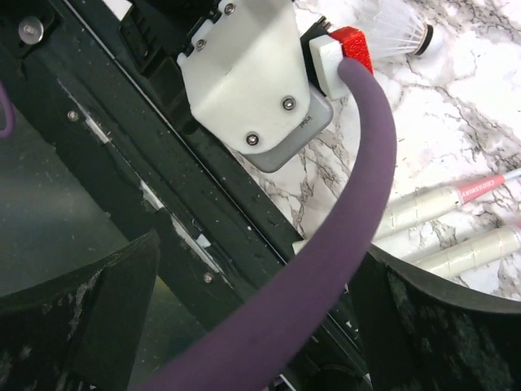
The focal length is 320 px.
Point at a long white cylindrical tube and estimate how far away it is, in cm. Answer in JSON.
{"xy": [498, 243], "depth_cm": 29.0}
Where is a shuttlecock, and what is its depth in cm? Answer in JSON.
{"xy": [395, 30], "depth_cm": 27.0}
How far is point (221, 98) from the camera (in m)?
0.118
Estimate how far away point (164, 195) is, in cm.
35.9
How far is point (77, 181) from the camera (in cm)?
37.1
